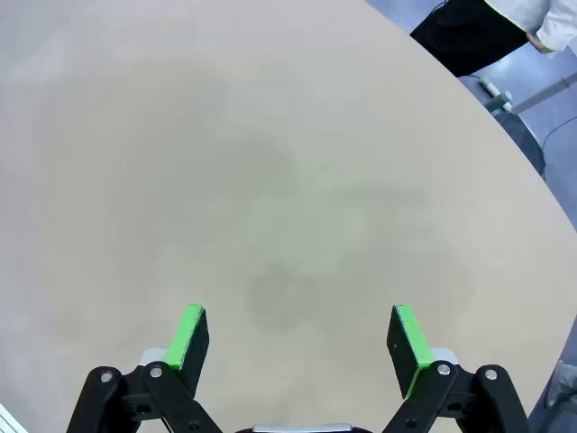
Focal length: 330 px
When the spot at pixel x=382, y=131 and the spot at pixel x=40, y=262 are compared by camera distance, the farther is the spot at pixel x=382, y=131.
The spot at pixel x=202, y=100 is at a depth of 26.7 centimeters.
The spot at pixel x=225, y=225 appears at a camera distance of 25.9 centimeters.
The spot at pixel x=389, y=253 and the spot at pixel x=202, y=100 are 21.4 centimeters apart.
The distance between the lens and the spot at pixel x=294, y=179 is 27.3 centimeters.
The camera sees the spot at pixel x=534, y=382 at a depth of 29.9 centimeters.
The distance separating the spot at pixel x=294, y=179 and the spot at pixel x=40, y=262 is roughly 23.8 centimeters.
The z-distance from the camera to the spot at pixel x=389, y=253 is 28.1 centimeters.
